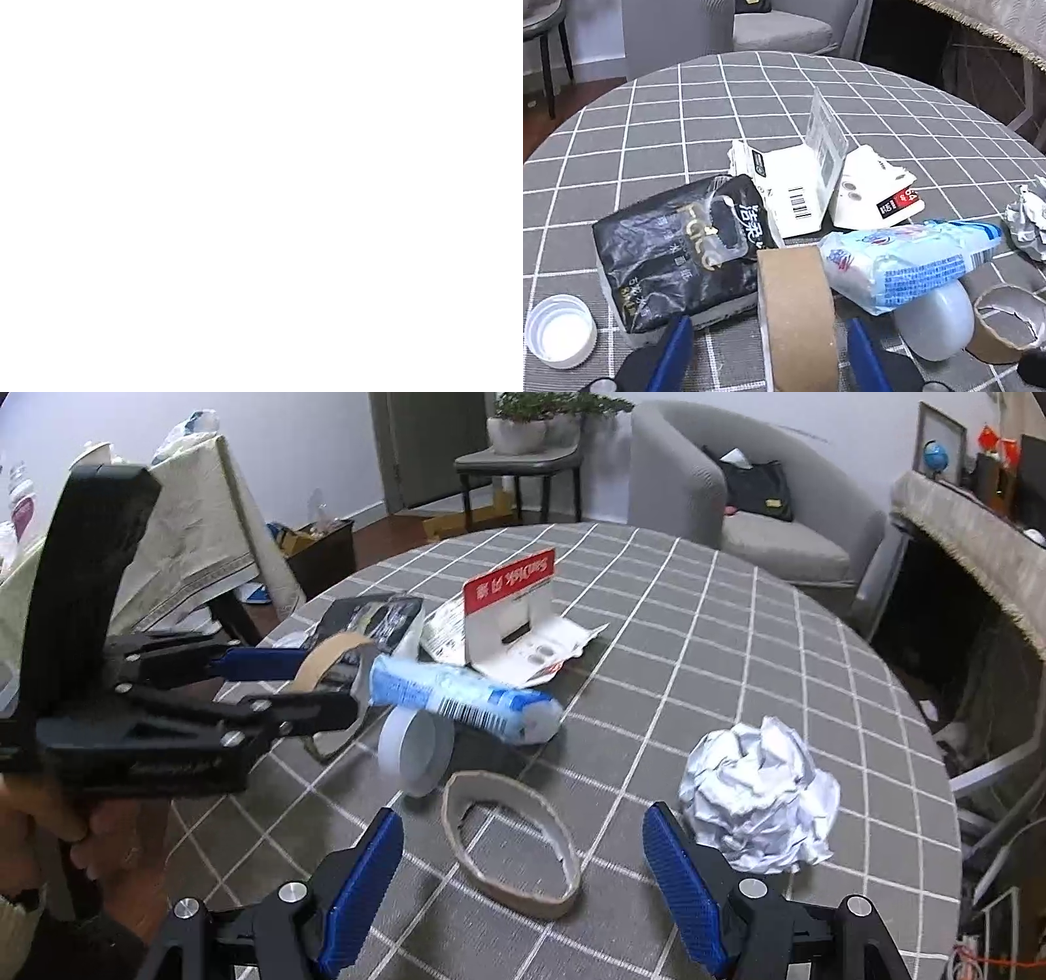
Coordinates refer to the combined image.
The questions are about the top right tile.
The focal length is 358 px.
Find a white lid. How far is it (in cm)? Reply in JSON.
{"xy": [561, 330], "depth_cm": 12.6}
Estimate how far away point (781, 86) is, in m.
0.306
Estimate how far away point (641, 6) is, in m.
0.842
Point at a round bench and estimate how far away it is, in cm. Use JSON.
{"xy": [888, 106], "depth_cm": 30.3}
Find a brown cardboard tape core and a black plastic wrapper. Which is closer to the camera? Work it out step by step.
Brown cardboard tape core: pixel (798, 333), depth ≈ 10.1 cm
Black plastic wrapper: pixel (678, 251), depth ≈ 13.4 cm
Depths: 10.1 < 13.4
Closer: brown cardboard tape core
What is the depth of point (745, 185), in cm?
15.3
